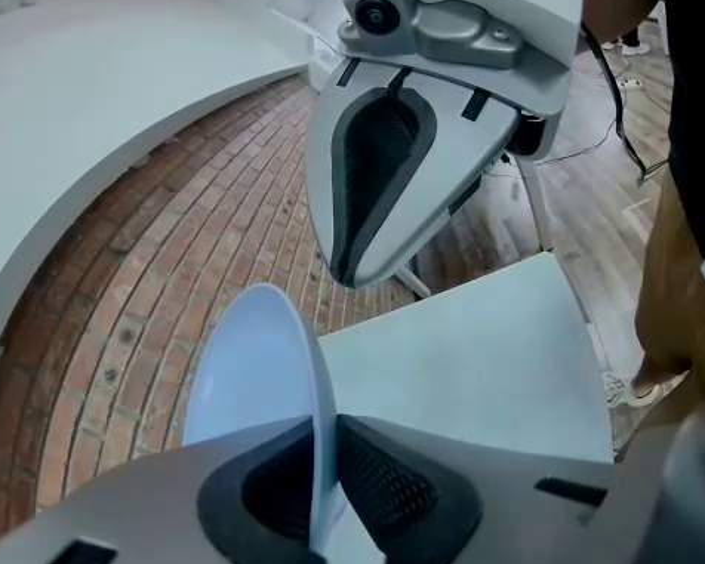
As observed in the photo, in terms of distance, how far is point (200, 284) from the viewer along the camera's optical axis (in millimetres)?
500

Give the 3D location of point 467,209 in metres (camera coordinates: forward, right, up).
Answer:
(1.524, 0.819, 0.528)

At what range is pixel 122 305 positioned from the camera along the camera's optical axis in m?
0.342

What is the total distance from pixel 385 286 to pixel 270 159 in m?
0.822

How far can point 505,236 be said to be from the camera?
122.5 cm

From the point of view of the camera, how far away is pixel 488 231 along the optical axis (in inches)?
52.34

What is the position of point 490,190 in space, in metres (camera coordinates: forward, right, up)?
(1.437, 0.971, 0.657)

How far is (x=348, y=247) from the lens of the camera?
0.339 feet

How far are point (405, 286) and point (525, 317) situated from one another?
1033 millimetres

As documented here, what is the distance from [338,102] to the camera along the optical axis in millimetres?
97

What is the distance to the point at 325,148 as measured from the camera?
0.101 m

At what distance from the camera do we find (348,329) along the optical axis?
1.931 feet

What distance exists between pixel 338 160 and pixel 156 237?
0.607 meters

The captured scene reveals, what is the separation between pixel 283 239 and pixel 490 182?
60.12 inches

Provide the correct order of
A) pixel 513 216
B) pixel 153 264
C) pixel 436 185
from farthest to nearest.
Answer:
pixel 513 216 → pixel 153 264 → pixel 436 185

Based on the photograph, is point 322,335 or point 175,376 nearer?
point 175,376

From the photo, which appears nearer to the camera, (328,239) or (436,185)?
(436,185)
